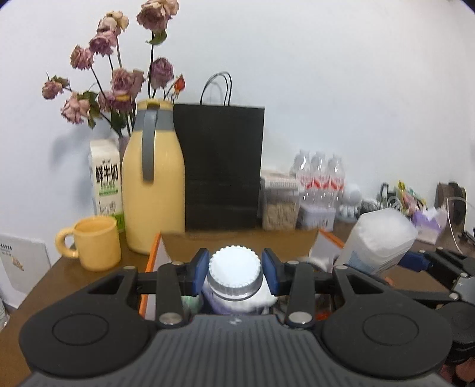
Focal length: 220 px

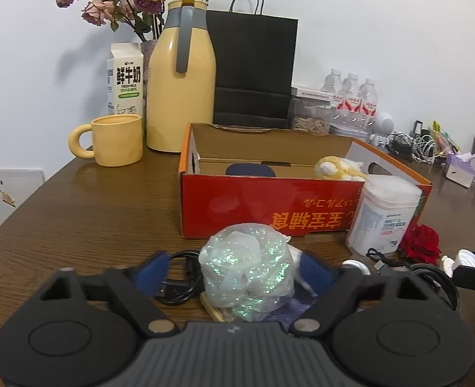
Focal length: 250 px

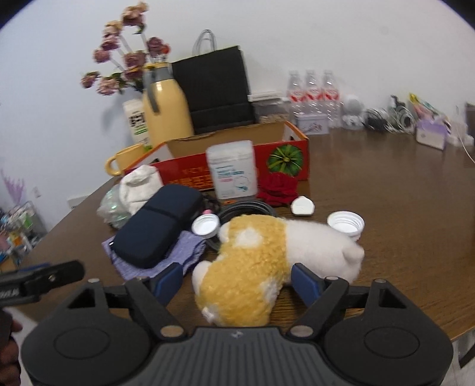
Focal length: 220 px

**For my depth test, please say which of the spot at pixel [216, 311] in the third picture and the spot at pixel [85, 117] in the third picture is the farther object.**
spot at pixel [85, 117] in the third picture

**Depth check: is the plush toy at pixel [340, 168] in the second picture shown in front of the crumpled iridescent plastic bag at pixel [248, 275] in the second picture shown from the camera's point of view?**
no

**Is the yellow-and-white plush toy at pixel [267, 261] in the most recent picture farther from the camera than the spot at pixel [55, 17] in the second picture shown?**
no

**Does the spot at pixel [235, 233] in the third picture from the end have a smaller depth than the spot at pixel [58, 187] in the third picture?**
yes

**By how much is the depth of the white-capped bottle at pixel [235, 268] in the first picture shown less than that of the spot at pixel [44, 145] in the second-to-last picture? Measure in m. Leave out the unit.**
0.535

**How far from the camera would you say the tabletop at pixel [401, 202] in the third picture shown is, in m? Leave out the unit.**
0.250

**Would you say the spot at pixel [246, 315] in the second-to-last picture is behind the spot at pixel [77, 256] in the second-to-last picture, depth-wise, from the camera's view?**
no

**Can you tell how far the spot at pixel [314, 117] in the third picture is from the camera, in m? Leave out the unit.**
0.618

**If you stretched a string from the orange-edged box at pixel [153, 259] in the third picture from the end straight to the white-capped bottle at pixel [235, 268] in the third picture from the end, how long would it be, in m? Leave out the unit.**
0.205

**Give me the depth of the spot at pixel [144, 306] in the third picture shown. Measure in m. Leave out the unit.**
0.068

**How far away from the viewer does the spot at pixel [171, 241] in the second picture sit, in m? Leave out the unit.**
0.238

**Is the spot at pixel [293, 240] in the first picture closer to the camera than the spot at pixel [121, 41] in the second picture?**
yes

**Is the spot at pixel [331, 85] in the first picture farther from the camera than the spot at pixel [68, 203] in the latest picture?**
no

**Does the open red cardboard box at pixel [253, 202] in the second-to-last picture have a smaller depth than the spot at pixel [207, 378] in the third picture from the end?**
no

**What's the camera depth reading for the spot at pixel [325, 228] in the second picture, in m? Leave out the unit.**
0.262

